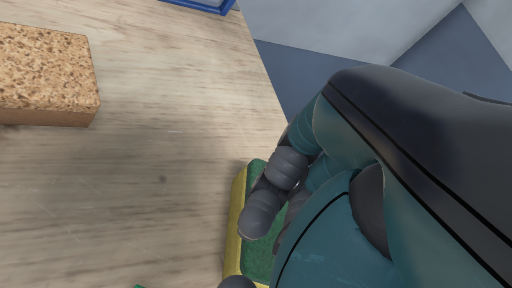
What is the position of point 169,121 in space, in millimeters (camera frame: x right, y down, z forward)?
(-68, -18, 354)

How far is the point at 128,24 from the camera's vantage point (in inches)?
15.31

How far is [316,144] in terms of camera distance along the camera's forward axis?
0.540 feet

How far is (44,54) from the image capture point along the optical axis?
288 mm

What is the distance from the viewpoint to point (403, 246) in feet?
0.243

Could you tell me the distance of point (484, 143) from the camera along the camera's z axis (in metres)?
0.069

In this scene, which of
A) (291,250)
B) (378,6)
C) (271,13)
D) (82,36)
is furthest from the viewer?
(378,6)

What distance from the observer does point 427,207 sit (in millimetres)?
70

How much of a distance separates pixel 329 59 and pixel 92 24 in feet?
2.034

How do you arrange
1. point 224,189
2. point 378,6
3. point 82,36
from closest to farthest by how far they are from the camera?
point 82,36
point 224,189
point 378,6

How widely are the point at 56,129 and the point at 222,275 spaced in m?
0.147

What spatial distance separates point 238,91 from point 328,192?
1.096 feet

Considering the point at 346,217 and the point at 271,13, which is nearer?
the point at 346,217

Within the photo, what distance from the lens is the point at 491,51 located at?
0.841m

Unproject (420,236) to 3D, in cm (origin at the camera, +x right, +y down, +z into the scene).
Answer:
(2.6, 1.4, 6.9)

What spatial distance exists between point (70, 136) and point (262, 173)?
17.2 centimetres

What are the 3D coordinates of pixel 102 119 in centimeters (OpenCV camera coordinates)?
(-11.0, -1.8, 32.0)

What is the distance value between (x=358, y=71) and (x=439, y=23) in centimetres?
90.2

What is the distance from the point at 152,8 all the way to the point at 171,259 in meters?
0.243

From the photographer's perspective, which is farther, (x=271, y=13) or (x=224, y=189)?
(x=271, y=13)

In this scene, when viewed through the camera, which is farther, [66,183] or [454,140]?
[66,183]

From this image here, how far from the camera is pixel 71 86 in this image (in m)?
0.285

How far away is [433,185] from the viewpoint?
0.233 ft
